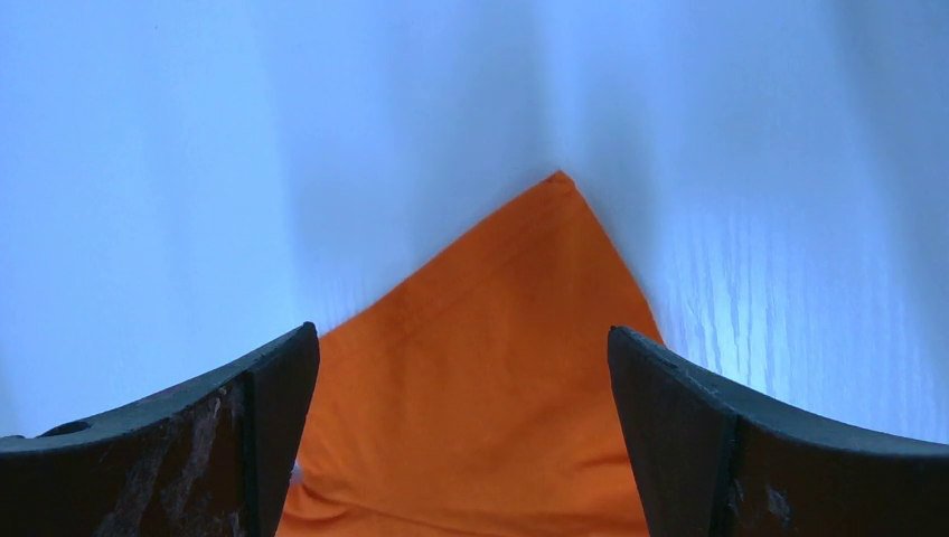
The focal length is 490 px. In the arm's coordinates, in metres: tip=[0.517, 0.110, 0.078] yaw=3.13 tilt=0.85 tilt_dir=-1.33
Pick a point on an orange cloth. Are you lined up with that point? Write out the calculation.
Orange cloth: pixel (462, 444)
Where the gripper would land if lowered straight down: (500, 314)
Gap right in the image ≈ -0.017 m
Gap up in the image ≈ -0.060 m
Image right, in the arm's axes = (cos(yaw), sin(yaw)) = (cos(3.13), sin(3.13)) = (-1.000, 0.012)
Image up, in the arm's axes = (-sin(yaw), cos(yaw)) = (-0.012, -1.000)
Move = gap right × image right + gap up × image up = -0.017 × (-1.000, 0.012) + (-0.060) × (-0.012, -1.000) = (0.018, 0.060) m
Goal = tip + move = (0.517, 0.110) + (0.018, 0.060) = (0.535, 0.170) m
Distance to move = √(0.018² + 0.060²) = 0.063 m
Lined up (within 0.02 m)? 0.063 ≥ 0.02, so no
